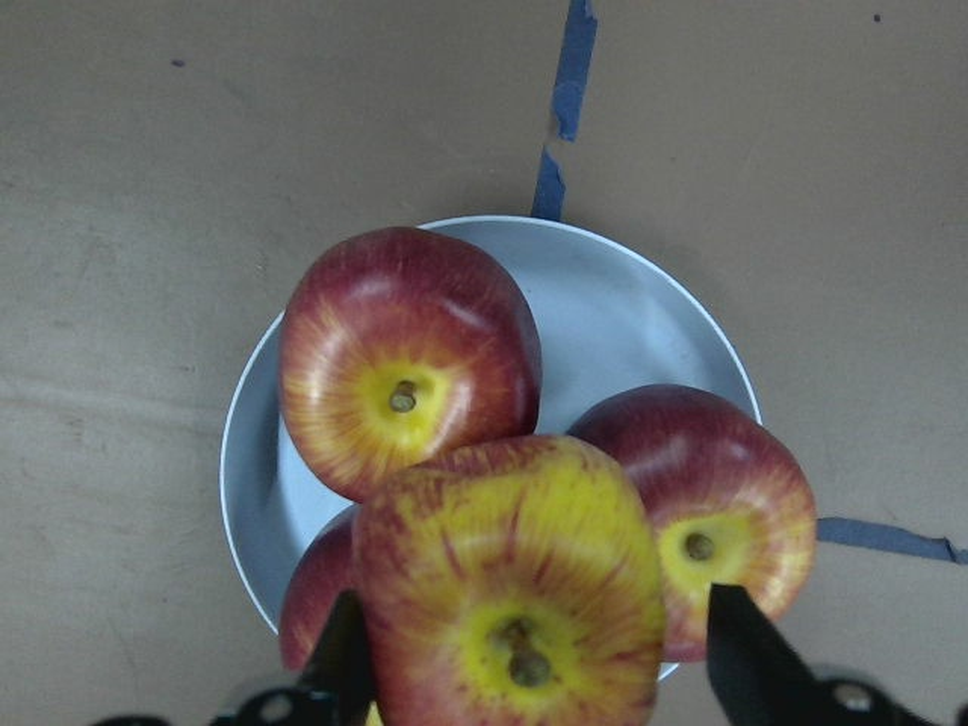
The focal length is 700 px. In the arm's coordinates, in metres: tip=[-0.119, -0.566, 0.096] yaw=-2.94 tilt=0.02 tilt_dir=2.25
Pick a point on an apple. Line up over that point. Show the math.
Apple: at (515, 584)
Spot straight below the gripper: (538, 616)
Offset right in the image ~ -0.007 m
Offset up in the image ~ 0.022 m
Image right, in the arm's axes = (cos(yaw), sin(yaw)) = (cos(-2.94), sin(-2.94)) = (-0.980, -0.200)
Image up, in the arm's axes = (-sin(yaw), cos(yaw)) = (0.200, -0.980)
Move = offset right * image right + offset up * image up = -0.007 * (-0.980, -0.200) + 0.022 * (0.200, -0.980) = (0.011, -0.020) m
Goal = tip + move = (-0.119, -0.566) + (0.011, -0.020) = (-0.108, -0.586) m
Length of the move = sqrt(0.011**2 + (-0.020)**2) = 0.023 m
Lined up before moving (within 0.02 m)? 0.023 >= 0.02, so no
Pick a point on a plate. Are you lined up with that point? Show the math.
Plate: at (636, 324)
Spot straight below the gripper: (538, 616)
Offset right in the image ~ 0.040 m
Offset up in the image ~ 0.060 m
Image right, in the arm's axes = (cos(yaw), sin(yaw)) = (cos(-2.94), sin(-2.94)) = (-0.980, -0.200)
Image up, in the arm's axes = (-sin(yaw), cos(yaw)) = (0.200, -0.980)
Move = offset right * image right + offset up * image up = 0.040 * (-0.980, -0.200) + 0.060 * (0.200, -0.980) = (-0.027, -0.067) m
Goal = tip + move = (-0.119, -0.566) + (-0.027, -0.067) = (-0.146, -0.633) m
Length of the move = sqrt((-0.027)**2 + (-0.067)**2) = 0.072 m
Lined up (within 0.02 m)? 0.072 >= 0.02, so no
